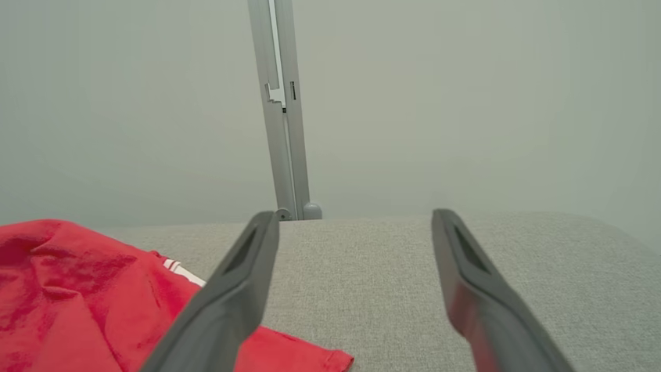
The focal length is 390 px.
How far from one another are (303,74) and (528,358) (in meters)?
0.726

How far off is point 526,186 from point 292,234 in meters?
0.579

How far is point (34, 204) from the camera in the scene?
0.847m

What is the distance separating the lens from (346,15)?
0.701 metres

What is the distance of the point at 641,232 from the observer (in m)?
0.833

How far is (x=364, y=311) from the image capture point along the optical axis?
323mm

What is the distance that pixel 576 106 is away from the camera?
74.0 cm

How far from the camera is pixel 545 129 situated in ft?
2.491

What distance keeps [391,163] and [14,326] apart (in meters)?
0.654

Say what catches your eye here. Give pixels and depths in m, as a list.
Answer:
- garment (51, 302): 0.290 m

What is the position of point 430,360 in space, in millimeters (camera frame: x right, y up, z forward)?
(72, -125, 271)

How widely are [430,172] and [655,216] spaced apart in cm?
52.1

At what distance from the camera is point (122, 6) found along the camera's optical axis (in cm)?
69.7

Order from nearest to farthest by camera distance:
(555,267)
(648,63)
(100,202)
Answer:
(555,267) → (648,63) → (100,202)

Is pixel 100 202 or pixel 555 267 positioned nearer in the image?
pixel 555 267

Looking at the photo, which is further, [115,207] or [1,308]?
[115,207]

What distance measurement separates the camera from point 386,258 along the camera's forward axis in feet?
1.307

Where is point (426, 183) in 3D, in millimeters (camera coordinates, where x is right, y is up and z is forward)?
(205, 4, 815)
